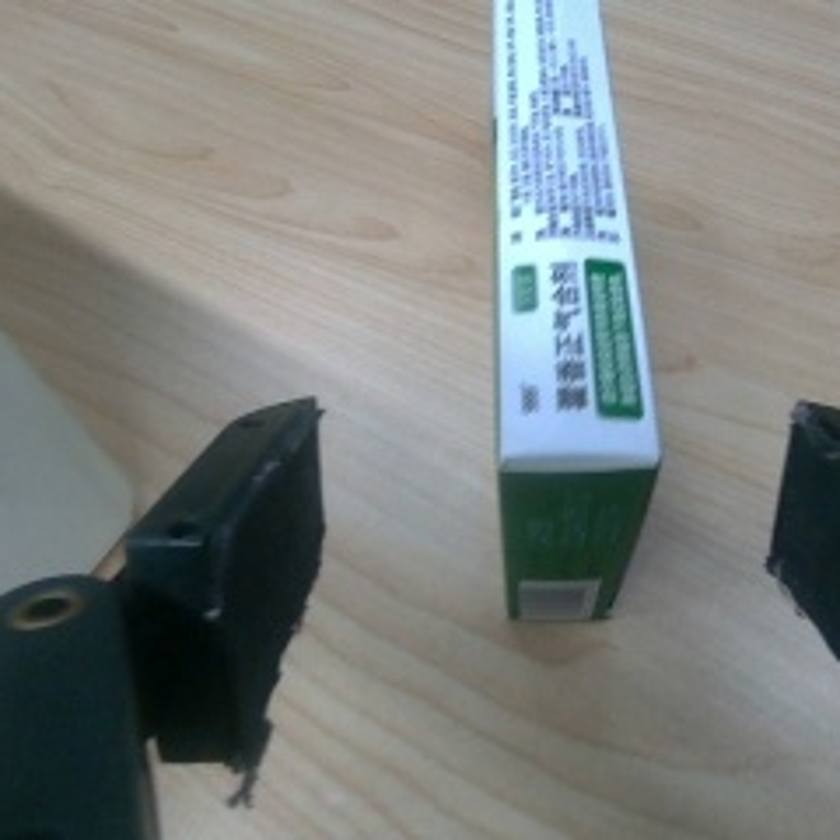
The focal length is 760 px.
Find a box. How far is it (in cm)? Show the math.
Pixel: (575, 407)
Opposite edges: (500, 310), (640, 308)
Size in the image = √((640 − 500)² + (310 − 308)²) = 140 px
Physical size ≈ 2.6 cm
Depth = focal length × physical size / size in the image = 760 × 2.6 / 140 = 14.1 cm
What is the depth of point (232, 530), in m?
0.07
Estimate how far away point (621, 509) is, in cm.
14.1
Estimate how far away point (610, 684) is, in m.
0.20
